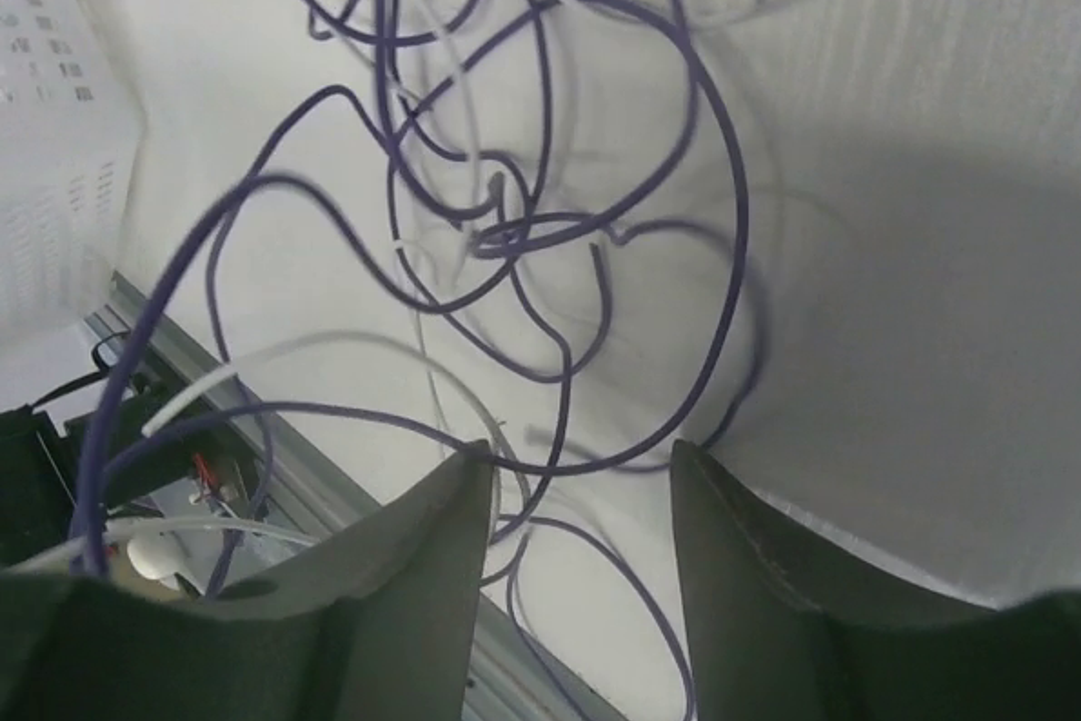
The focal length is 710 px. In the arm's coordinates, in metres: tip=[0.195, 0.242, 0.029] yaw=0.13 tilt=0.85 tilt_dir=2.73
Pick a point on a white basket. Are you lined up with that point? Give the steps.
White basket: at (69, 126)
Spot straight below the gripper: (642, 427)
Error right in the image ≈ -0.281 m
Error up in the image ≈ 0.045 m
Image right, in the arm's axes = (cos(yaw), sin(yaw)) = (cos(0.13), sin(0.13)) = (0.992, 0.130)
Image up, in the arm's axes = (-sin(yaw), cos(yaw)) = (-0.130, 0.992)
Move = error right × image right + error up × image up = -0.281 × (0.992, 0.130) + 0.045 × (-0.130, 0.992) = (-0.285, 0.008) m
Goal = tip + move = (0.195, 0.242) + (-0.285, 0.008) = (-0.090, 0.250) m
Distance to move = √((-0.285)² + 0.008²) = 0.285 m
Lined up (within 0.02 m)? 0.285 ≥ 0.02, so no
